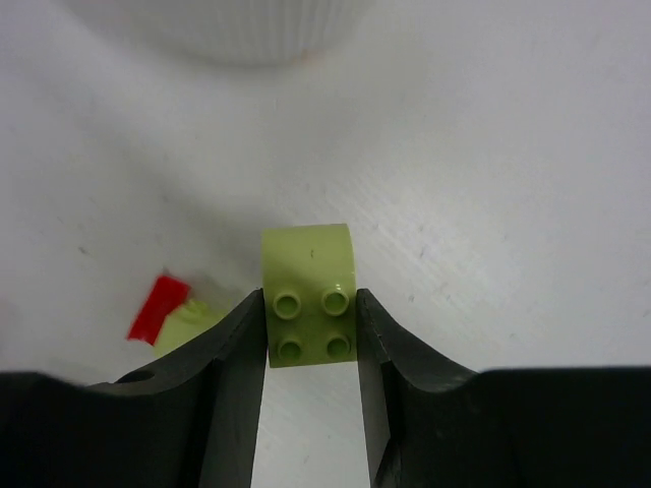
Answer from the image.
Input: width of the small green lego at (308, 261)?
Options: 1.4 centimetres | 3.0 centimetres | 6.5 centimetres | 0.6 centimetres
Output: 3.0 centimetres
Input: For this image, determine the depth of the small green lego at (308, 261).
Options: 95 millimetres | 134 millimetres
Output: 134 millimetres
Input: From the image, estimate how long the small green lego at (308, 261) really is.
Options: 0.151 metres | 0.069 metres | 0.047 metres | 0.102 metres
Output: 0.047 metres
